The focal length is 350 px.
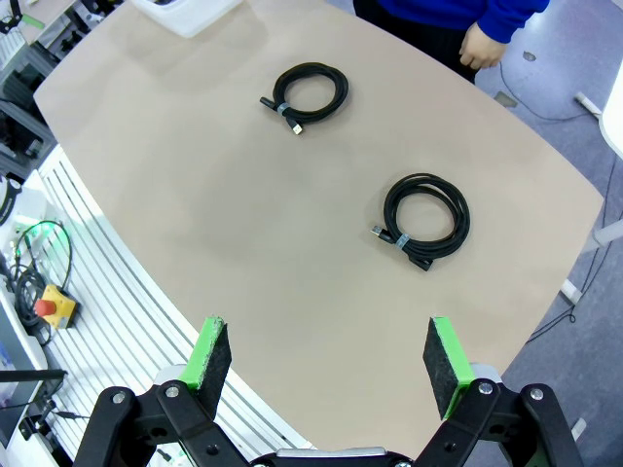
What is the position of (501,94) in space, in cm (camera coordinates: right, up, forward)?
(92.2, 70.9, 146.6)

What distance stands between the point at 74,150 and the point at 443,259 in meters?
0.731

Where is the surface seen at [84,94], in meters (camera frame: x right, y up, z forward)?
(-0.529, 0.335, 0.652)

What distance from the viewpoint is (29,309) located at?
0.689 metres

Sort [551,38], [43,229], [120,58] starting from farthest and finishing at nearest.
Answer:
[551,38] → [43,229] → [120,58]

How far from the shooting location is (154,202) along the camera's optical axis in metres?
0.551

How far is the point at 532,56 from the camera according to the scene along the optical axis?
149.8 centimetres

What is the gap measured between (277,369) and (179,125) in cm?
44.2

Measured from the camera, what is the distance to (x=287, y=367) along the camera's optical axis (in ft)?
1.521

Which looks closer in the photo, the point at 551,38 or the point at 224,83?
the point at 224,83

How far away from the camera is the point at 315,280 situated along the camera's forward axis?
0.488 meters

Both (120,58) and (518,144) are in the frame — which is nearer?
(518,144)

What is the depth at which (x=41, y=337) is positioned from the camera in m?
0.682

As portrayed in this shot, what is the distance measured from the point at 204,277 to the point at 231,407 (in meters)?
0.263

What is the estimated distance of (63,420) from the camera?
622 mm

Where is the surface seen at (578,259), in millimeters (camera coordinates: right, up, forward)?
(1156, -85, 1240)

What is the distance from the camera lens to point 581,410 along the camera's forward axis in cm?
108.8

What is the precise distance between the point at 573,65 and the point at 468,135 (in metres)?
1.771

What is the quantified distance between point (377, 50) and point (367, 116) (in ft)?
0.497

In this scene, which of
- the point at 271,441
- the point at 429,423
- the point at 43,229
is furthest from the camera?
the point at 43,229

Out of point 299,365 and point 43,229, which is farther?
point 43,229

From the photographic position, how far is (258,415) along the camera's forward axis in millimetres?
578

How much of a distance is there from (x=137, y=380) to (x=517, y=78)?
198.8 centimetres
